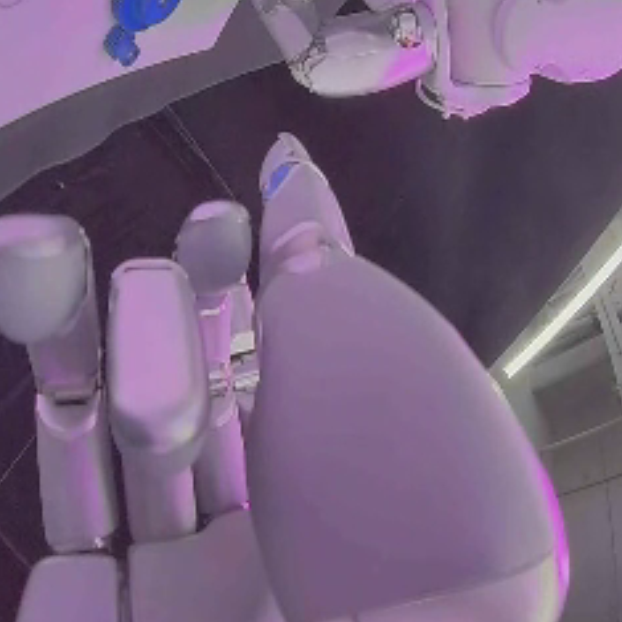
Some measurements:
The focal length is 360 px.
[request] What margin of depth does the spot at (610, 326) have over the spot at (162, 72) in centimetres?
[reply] 178
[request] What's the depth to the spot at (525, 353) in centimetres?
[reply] 216
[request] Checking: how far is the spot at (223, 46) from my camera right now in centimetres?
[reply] 38
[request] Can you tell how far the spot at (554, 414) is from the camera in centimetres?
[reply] 263
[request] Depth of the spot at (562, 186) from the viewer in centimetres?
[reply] 88
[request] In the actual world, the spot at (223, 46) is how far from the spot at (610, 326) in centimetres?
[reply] 291
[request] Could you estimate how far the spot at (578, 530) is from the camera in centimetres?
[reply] 209
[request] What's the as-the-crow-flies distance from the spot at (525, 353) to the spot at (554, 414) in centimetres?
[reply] 94
